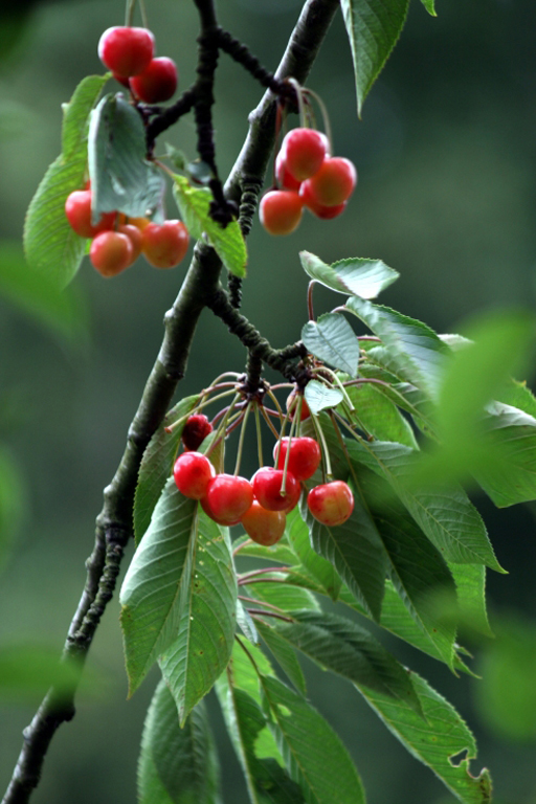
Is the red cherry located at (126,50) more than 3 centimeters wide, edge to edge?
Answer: No
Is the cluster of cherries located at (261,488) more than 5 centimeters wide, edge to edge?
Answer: Yes
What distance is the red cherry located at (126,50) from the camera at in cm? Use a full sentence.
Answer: Seen from the camera, the red cherry located at (126,50) lies at a depth of 41.3 centimeters.
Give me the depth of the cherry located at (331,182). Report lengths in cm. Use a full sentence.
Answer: The estimated depth of the cherry located at (331,182) from the camera is 42.8 centimeters.
